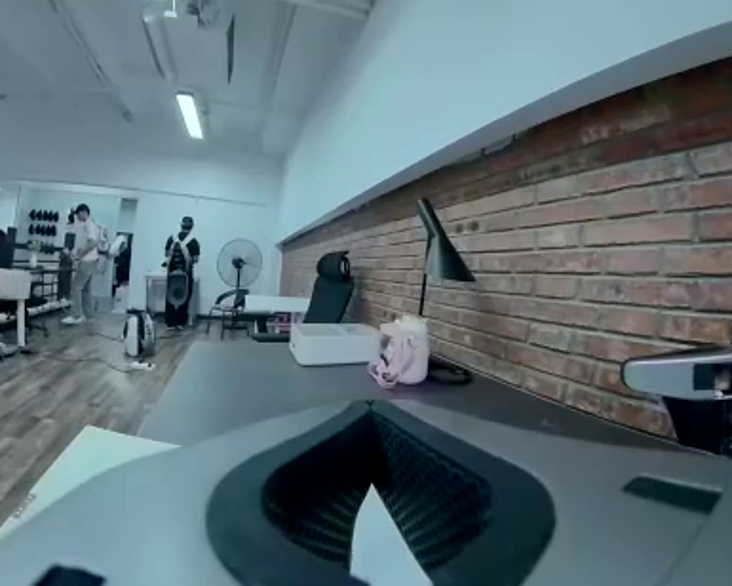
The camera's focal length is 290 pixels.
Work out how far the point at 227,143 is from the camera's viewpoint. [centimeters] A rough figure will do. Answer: 401 cm.
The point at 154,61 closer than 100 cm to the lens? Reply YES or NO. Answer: NO.
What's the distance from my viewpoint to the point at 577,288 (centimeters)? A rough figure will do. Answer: 57 cm.
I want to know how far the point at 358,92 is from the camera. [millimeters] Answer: 1503 mm.
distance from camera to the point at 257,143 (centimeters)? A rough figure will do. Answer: 422 cm.
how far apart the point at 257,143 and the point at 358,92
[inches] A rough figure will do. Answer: 137 in.
